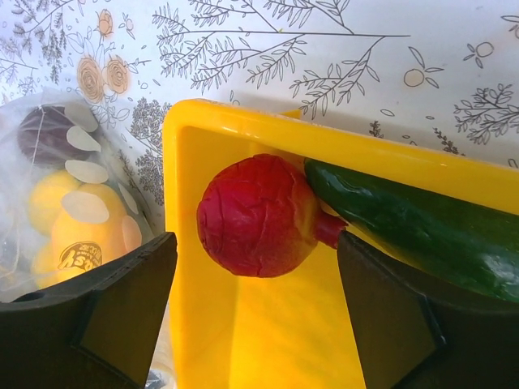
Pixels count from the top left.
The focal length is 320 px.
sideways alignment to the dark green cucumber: right: 7.7 centimeters
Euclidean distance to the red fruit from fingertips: 1.0 centimeters
